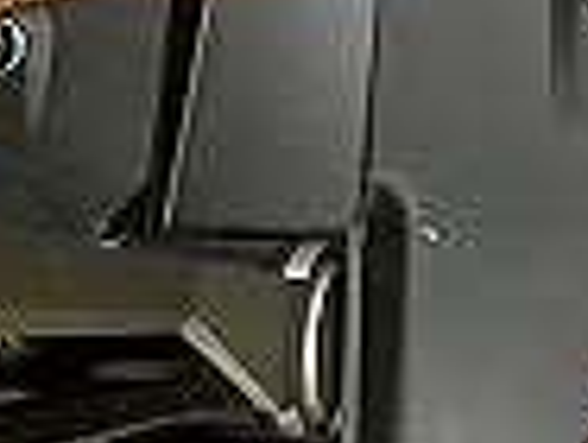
What depth does the camera see the point at (66, 117) at in m? Reply in plain English. About 0.541 meters.
Find which of the point at (129, 34) and the point at (584, 344) lies farther from the camera. Reply in plain English. Looks like the point at (129, 34).
Say the depth of the point at (135, 104). Use m. Reply in plain English. Maybe 0.511 meters.
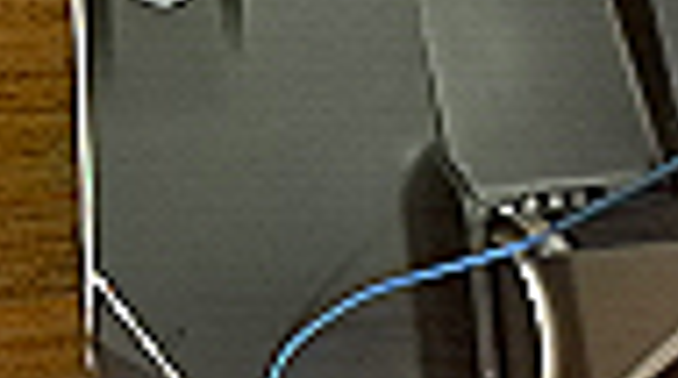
What depth does the camera see the point at (189, 317) at in m? Reply in plain English. About 0.391 meters.
Say the depth of the point at (424, 39). Use m. Reply in plain English. Maybe 0.441 meters.
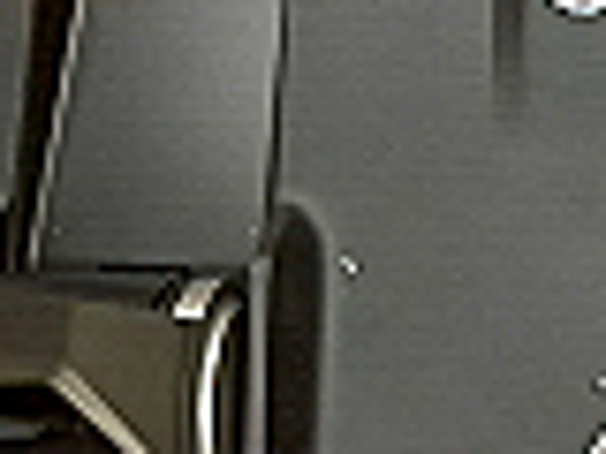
What depth does the camera see the point at (602, 276) at in m? Reply in plain English. About 0.381 meters.
Say the depth of the point at (268, 238). Use m. Reply in plain English. Maybe 0.412 meters.
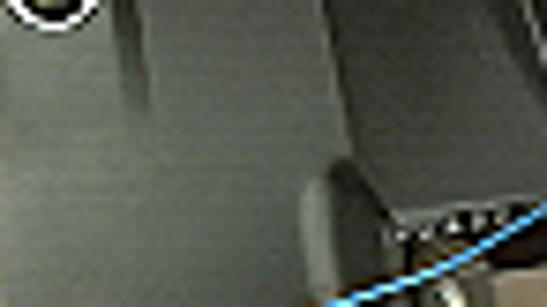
What depth does the camera see the point at (116, 71) at in m? Reply in plain English. About 0.416 meters.
Say the depth of the point at (355, 258). Use m. Reply in plain English. Maybe 0.396 meters.
